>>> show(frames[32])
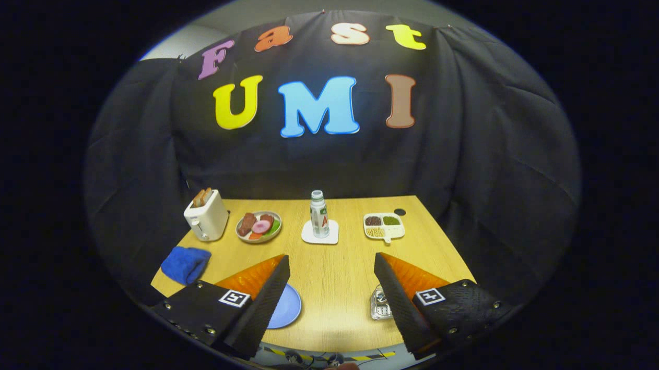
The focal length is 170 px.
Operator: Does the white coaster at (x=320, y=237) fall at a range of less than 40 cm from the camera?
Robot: no
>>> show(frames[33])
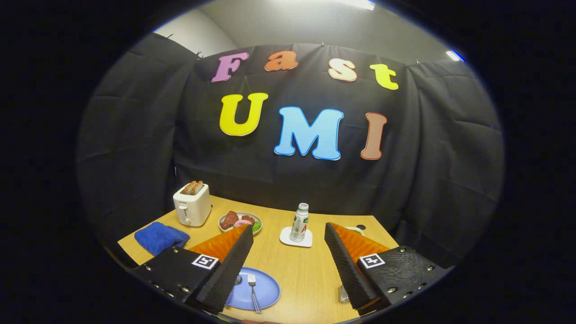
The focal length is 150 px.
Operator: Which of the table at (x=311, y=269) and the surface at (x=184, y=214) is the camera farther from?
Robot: The surface at (x=184, y=214) is the farther one.
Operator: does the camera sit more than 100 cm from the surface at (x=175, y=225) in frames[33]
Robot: no
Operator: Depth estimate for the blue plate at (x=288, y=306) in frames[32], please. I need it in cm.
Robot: 33.3 cm.
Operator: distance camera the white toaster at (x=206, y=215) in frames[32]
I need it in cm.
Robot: 55.2 cm from the camera.
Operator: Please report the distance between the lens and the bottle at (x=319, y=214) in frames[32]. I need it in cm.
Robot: 56.6 cm or so.
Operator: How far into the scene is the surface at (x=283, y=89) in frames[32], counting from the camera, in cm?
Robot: About 63.9 cm.
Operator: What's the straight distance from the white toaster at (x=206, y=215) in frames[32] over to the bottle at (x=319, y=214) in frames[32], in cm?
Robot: It comes to 46.4 cm.
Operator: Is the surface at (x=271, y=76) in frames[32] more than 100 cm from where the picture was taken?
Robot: no
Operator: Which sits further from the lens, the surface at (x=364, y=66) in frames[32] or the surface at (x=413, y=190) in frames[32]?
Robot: I'd go with the surface at (x=413, y=190) in frames[32].
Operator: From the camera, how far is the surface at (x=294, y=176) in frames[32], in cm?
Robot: It's roughly 84.5 cm from the lens.
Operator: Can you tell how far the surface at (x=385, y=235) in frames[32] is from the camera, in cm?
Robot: Somewhere near 58.0 cm.
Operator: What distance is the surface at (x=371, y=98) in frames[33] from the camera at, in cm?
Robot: That's 67.5 cm.
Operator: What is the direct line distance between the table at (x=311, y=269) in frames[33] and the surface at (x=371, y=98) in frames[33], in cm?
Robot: About 99.6 cm apart.
